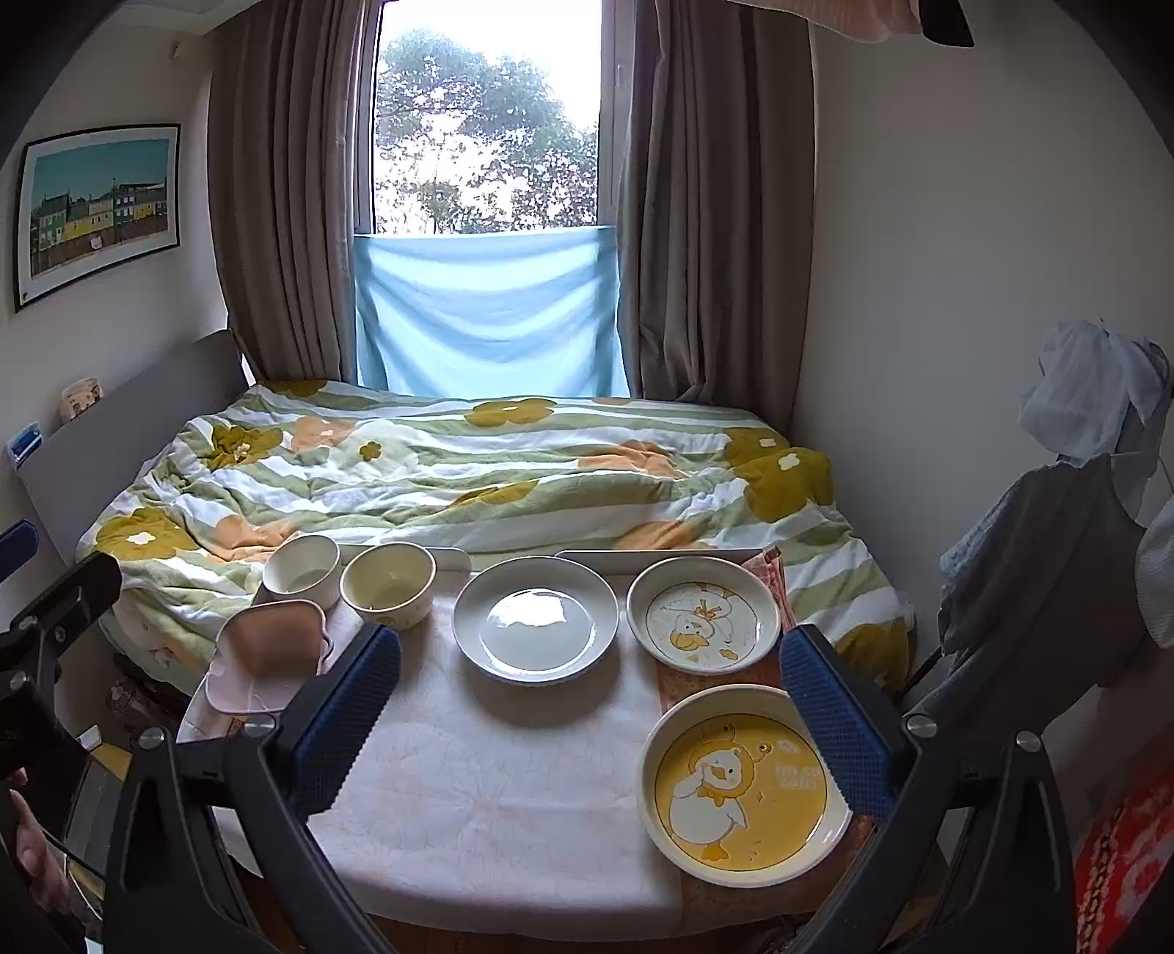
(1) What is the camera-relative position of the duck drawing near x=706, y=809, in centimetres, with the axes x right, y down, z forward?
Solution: (10.1, 26.0, 30.5)
